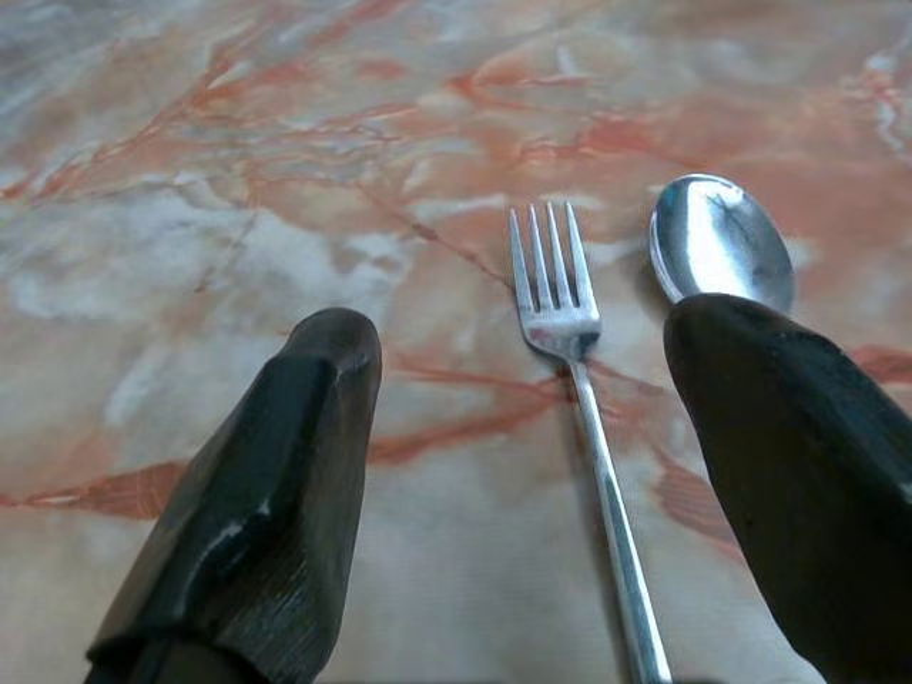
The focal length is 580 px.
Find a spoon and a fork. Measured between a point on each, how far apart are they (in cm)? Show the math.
Spoon: at (714, 238), depth: about 16.6 cm
Fork: at (562, 328), depth: about 17.3 cm
Offset in the image plane: about 5.0 cm
Depth offset = 17.3 - 16.6 = 0.7 cm
Distance = sqrt(offset in the image plane^2 + depth offset^2) = sqrt(5.0^2 + 0.7^2) = 5.0 cm
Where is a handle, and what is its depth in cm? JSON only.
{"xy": [637, 619], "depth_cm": 12.3}
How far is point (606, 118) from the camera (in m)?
0.245
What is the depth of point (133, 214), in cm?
23.9
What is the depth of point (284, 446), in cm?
6.1
